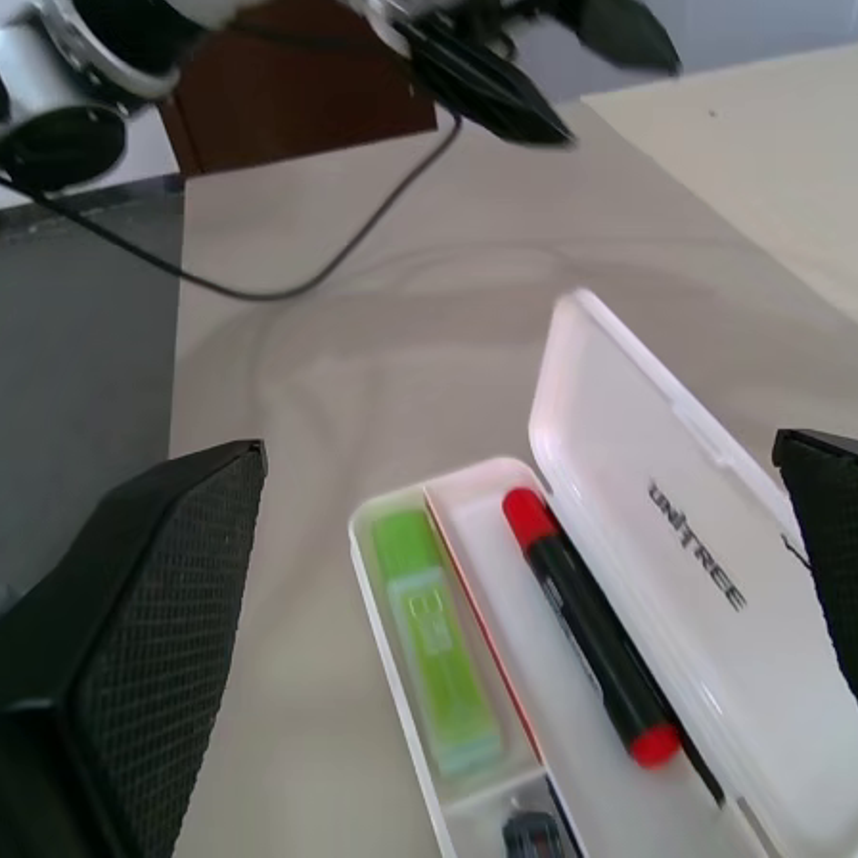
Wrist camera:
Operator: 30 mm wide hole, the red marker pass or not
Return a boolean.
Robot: true
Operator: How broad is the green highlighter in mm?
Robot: 23 mm
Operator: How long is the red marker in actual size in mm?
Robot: 123 mm
